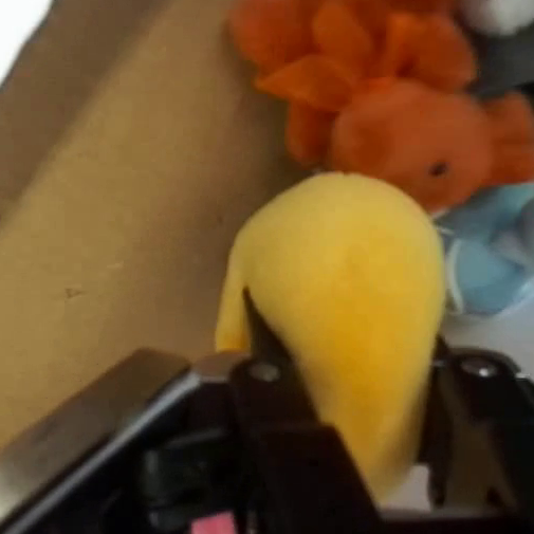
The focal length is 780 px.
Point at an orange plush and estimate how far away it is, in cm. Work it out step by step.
Pixel: (350, 39)
Endpoints: (287, 126), (470, 47)
Span in the image = sqrt((470 - 287)**2 + (126 - 47)**2) = 199 px
True span ~ 4.6 cm
Distance = focal length * true span / span in the image = 780 * 4.6 / 199 = 18.0 cm
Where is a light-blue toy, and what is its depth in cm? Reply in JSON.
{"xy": [510, 235], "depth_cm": 20.2}
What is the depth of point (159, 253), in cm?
22.5
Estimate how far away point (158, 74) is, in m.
0.20
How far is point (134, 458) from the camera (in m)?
0.12
